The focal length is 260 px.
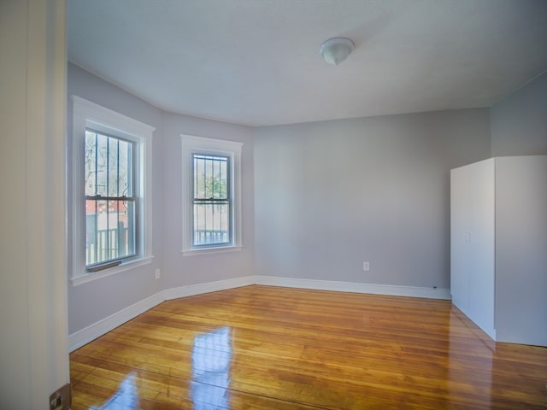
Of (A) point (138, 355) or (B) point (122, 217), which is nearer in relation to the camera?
(A) point (138, 355)

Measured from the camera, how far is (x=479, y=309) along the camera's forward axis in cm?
274

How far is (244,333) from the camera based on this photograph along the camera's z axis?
265 cm

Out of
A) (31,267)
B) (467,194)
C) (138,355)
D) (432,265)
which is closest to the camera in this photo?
(31,267)

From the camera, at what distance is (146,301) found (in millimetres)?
3264

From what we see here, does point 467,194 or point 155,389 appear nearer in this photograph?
point 155,389

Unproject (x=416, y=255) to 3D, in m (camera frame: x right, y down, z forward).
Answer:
(2.01, 0.71, 3.65)

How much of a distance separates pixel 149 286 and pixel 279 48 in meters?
3.09

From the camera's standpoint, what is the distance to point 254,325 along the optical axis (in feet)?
9.30

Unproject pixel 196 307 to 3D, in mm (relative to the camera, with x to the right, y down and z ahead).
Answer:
(-979, 1303, 3293)

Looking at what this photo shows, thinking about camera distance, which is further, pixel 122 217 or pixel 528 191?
pixel 122 217

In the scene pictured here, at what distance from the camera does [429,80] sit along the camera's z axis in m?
2.68

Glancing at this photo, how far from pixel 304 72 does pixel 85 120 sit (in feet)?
7.03

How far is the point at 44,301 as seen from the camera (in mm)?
463

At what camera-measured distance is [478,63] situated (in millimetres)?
2357

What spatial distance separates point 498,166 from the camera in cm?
246

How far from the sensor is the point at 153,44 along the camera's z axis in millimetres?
2080

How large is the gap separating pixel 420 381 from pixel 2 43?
8.69 feet

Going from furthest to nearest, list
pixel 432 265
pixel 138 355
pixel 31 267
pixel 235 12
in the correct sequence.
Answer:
pixel 432 265, pixel 138 355, pixel 235 12, pixel 31 267

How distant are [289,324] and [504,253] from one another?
7.27ft

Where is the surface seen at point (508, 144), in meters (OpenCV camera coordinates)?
(2.78, -0.72, 3.09)

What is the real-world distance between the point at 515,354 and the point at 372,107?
9.70 feet

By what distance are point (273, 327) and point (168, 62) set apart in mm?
2790
